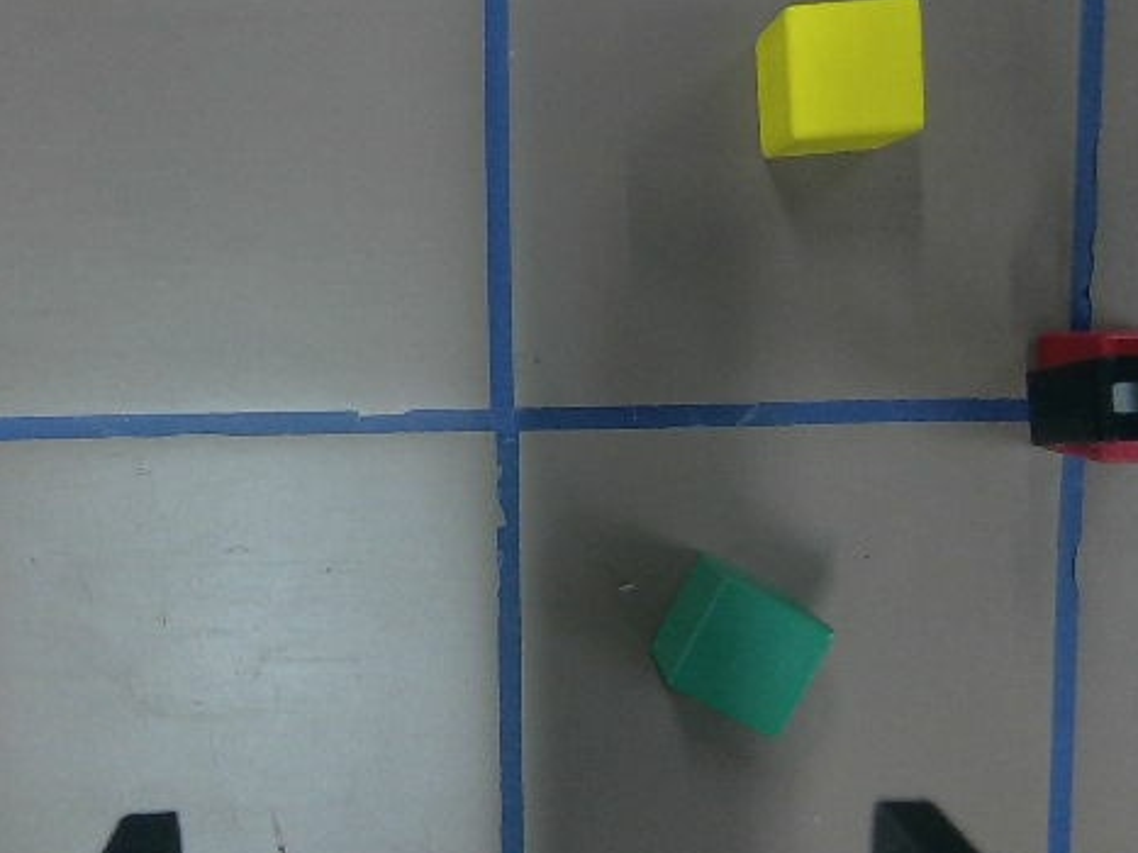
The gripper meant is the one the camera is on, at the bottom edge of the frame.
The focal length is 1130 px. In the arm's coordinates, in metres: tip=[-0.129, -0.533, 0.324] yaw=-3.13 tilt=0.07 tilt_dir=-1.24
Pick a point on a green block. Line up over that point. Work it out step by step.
Green block: at (734, 647)
Spot straight below the gripper: (483, 524)
Error right in the picture ≈ 0.096 m
Error up in the picture ≈ -0.042 m
Picture right, in the arm's axes = (cos(yaw), sin(yaw)) = (cos(-3.13), sin(-3.13)) = (-1.000, -0.012)
Picture up, in the arm's axes = (-sin(yaw), cos(yaw)) = (0.012, -1.000)
Move = error right * picture right + error up * picture up = 0.096 * (-1.000, -0.012) + (-0.042) * (0.012, -1.000) = (-0.097, 0.041) m
Target = tip + move = (-0.129, -0.533) + (-0.097, 0.041) = (-0.226, -0.492) m
Length of the move = sqrt((-0.097)^2 + 0.041^2) = 0.105 m
Already lined up (within 0.02 m)? 0.105 >= 0.02, so no
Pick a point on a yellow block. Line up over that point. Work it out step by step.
Yellow block: at (839, 62)
Spot straight below the gripper: (483, 524)
Error right in the picture ≈ 0.132 m
Error up in the picture ≈ 0.176 m
Picture right, in the arm's axes = (cos(yaw), sin(yaw)) = (cos(-3.13), sin(-3.13)) = (-1.000, -0.012)
Picture up, in the arm's axes = (-sin(yaw), cos(yaw)) = (0.012, -1.000)
Move = error right * picture right + error up * picture up = 0.132 * (-1.000, -0.012) + 0.176 * (0.012, -1.000) = (-0.130, -0.178) m
Target = tip + move = (-0.129, -0.533) + (-0.130, -0.178) = (-0.259, -0.711) m
Length of the move = sqrt((-0.130)^2 + (-0.178)^2) = 0.220 m
Already lined up (within 0.02 m)? 0.220 >= 0.02, so no
